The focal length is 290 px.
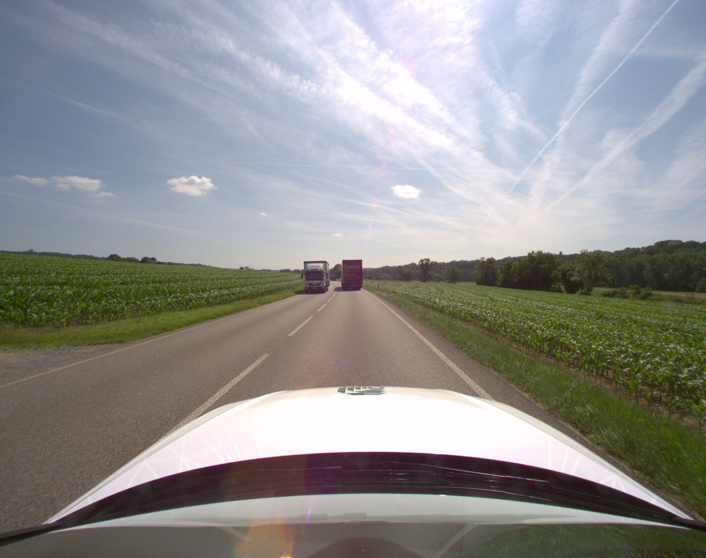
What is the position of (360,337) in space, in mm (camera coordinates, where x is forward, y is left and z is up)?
(7534, -200, -1499)

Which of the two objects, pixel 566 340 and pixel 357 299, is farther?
pixel 357 299

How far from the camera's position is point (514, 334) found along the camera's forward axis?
9542 millimetres

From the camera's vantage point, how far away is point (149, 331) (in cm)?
865

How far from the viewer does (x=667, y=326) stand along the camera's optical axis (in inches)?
484

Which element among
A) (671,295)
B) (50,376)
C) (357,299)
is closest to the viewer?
(50,376)

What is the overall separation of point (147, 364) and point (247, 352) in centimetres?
175

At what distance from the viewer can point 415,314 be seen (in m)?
11.3

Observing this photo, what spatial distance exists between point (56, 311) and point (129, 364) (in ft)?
23.6

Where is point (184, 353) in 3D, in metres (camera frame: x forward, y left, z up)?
(6.20, 3.59, -1.56)

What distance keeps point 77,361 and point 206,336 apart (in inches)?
106

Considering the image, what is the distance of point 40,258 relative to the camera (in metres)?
37.8

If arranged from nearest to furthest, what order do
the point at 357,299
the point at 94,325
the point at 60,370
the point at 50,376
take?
the point at 50,376
the point at 60,370
the point at 94,325
the point at 357,299

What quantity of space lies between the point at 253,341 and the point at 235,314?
6735 millimetres

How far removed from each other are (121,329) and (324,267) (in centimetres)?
2480

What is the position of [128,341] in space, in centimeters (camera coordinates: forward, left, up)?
(785, 603, -164)

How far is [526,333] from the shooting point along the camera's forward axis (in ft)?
33.1

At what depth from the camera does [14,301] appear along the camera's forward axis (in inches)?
394

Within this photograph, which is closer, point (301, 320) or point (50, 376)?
point (50, 376)

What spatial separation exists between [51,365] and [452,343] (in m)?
8.10

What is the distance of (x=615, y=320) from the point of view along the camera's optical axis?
15.4 metres

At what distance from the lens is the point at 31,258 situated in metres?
36.8

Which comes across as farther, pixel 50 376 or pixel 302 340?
pixel 302 340
